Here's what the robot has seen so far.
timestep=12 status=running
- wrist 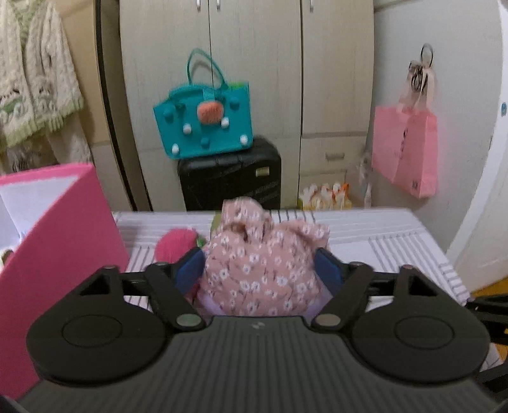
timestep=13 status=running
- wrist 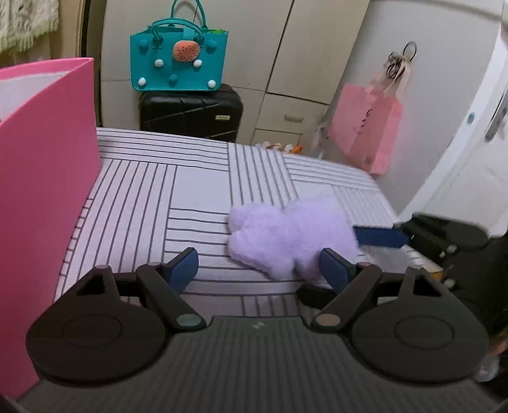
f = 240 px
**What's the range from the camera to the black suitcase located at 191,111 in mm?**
around 702 mm

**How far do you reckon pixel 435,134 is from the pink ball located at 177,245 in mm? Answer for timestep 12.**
around 731 mm

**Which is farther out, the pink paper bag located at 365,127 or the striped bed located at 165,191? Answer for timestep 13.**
the pink paper bag

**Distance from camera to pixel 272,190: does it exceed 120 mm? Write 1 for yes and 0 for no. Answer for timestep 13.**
1

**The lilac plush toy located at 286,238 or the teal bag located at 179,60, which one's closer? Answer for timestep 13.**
the lilac plush toy

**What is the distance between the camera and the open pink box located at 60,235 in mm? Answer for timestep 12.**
around 118 mm

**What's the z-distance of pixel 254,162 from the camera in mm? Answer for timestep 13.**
around 273 mm

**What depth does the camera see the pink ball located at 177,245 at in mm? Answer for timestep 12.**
around 170 mm

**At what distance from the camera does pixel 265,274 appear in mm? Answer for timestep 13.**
around 169 mm

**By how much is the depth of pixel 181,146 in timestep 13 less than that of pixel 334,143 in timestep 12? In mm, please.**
762 mm

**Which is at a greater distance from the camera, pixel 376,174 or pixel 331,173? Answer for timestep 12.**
pixel 331,173

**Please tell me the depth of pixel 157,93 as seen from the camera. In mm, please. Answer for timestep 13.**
around 659 mm

